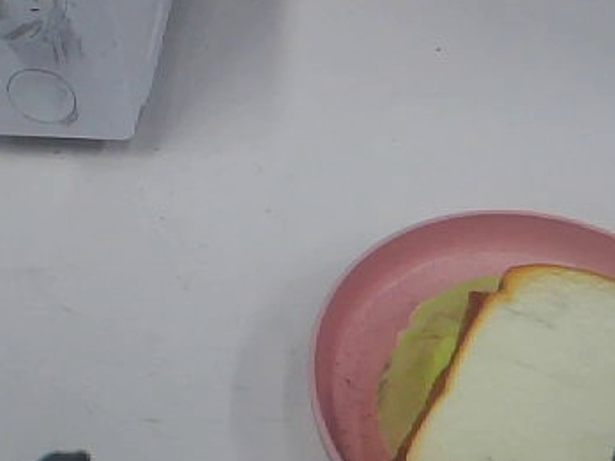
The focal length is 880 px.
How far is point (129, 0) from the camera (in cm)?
47.8
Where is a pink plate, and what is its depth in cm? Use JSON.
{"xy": [442, 251], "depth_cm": 46.1}
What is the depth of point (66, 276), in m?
0.46
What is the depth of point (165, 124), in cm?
54.7
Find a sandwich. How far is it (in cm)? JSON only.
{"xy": [520, 375], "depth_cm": 37.5}
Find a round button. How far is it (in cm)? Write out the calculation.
Location: (41, 96)
Edge pixels: (9, 96), (75, 96)
Apparent span = 75 - 9 = 66 px
Actual span ≈ 3.5 cm
Distance from the camera = focal length * actual span / apparent span = 880 * 3.5 / 66 = 46.7 cm
